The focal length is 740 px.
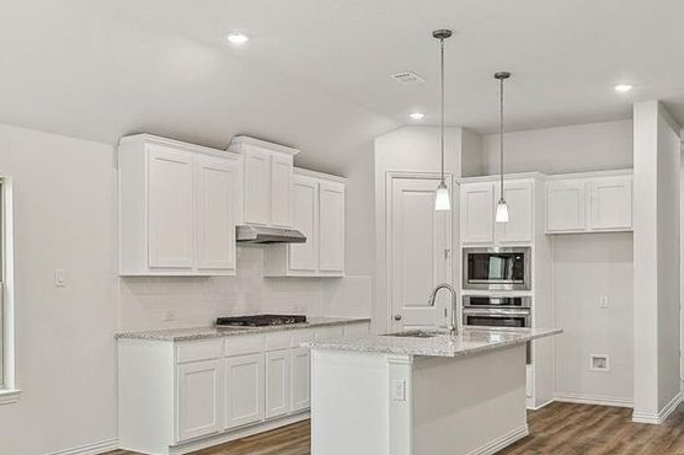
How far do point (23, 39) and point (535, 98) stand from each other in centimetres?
419

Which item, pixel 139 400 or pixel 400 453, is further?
pixel 139 400

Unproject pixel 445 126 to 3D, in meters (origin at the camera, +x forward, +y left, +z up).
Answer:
(7.67, -1.06, 1.03)

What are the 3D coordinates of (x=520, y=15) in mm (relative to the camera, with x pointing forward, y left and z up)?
(4499, -1058, 1251)

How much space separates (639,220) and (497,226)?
1.33 m

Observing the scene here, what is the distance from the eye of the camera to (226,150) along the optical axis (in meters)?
6.38

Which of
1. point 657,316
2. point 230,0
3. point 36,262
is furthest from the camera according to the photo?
point 657,316

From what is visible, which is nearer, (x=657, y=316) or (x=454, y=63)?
(x=454, y=63)

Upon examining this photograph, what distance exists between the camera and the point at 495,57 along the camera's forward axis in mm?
5353

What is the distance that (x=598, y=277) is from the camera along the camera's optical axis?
7.49m

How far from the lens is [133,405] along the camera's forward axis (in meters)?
5.42

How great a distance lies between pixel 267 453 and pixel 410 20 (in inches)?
124

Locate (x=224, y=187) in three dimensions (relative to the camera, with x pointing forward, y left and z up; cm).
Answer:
(612, 97, 32)

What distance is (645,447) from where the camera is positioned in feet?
18.2

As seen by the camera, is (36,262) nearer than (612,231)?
Yes

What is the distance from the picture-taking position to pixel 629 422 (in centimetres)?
648

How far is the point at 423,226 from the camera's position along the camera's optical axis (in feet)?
25.1

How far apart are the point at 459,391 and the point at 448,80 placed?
98.1 inches

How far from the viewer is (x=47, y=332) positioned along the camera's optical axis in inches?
198

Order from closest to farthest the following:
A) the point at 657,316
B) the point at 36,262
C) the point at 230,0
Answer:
the point at 230,0 → the point at 36,262 → the point at 657,316

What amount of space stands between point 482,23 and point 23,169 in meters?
3.11

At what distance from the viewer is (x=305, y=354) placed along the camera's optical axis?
659 cm

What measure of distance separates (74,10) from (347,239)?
4.09 meters
